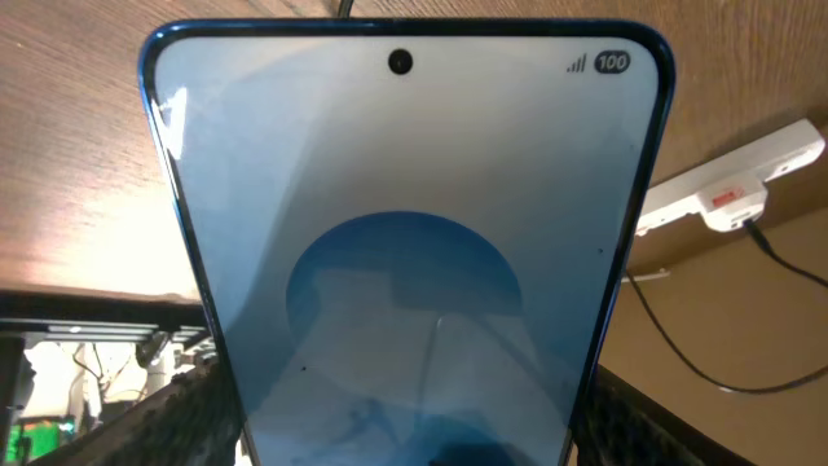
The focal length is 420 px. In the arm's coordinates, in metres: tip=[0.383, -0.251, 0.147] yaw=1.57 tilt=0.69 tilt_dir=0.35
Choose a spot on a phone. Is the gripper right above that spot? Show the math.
Phone: pixel (406, 159)
Where the gripper would land: (410, 382)
Gap right in the image ≈ 0.007 m
Gap up in the image ≈ 0.047 m
Image right, in the arm's axes = (cos(yaw), sin(yaw)) = (cos(1.57), sin(1.57)) = (0.001, 1.000)
Image up, in the arm's axes = (-sin(yaw), cos(yaw)) = (-1.000, 0.001)
Move = gap right · image right + gap up · image up = 0.007 · (0.001, 1.000) + 0.047 · (-1.000, 0.001) = (-0.047, 0.007) m
Goal = tip + move = (0.383, -0.251) + (-0.047, 0.007) = (0.336, -0.244) m
Length of the move = √((-0.047)² + 0.007²) = 0.048 m
Lined up (within 0.02 m)? 0.048 ≥ 0.02, so no
